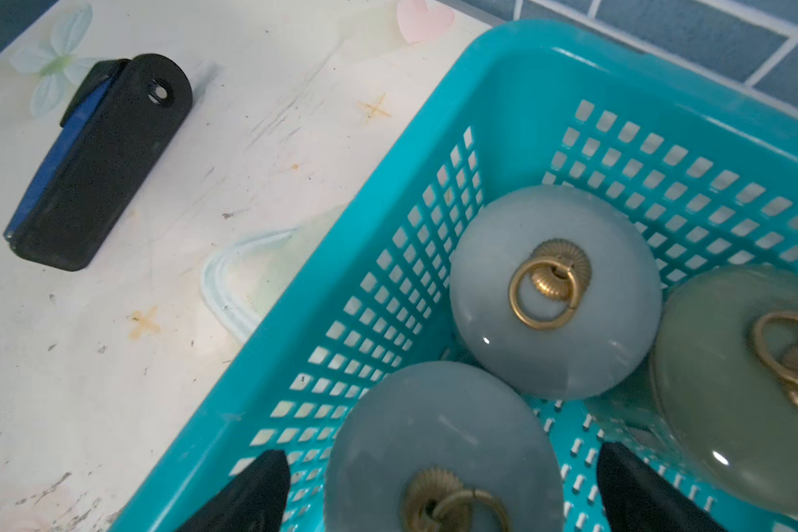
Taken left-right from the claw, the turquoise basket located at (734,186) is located 12.8 cm right.
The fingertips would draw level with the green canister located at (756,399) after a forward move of 1.6 cm.
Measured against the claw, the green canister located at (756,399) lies right.
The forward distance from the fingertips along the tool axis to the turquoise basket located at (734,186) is 7.7 cm.
